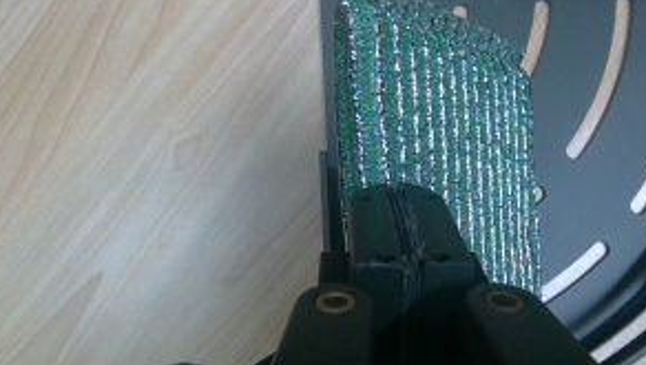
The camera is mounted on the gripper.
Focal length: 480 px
Query: Say the depth of point column 377, row 167. Measure in centimetres. Number only.
Result: 12
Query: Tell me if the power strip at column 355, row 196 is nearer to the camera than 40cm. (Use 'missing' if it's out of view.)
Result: missing
Query: What's the distance from my viewpoint to the green glittery scouring cloth at column 436, row 153? Measure in centimetres. Number only. (Use 'missing' if it's out of view.)
Result: 14
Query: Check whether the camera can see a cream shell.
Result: no
